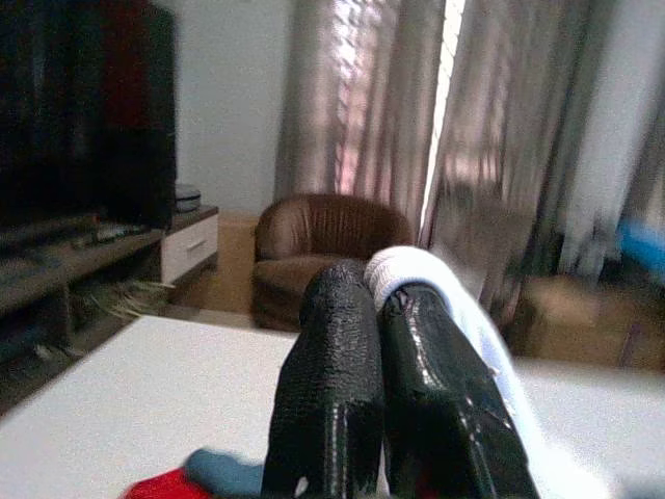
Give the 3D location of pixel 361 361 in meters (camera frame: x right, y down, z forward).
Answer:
(0.004, 0.016, 0.062)

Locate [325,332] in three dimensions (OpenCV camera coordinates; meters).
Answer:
(-0.002, 0.013, 0.068)

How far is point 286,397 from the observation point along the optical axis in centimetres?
6.3

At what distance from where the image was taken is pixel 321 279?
0.089 meters

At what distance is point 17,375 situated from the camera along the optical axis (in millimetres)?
899

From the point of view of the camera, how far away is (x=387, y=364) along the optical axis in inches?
2.66

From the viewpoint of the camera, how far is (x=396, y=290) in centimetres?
8.3

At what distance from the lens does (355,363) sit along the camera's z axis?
0.061 meters

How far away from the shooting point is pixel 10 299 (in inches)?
34.88

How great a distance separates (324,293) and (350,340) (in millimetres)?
17

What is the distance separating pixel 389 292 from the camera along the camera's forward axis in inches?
3.29
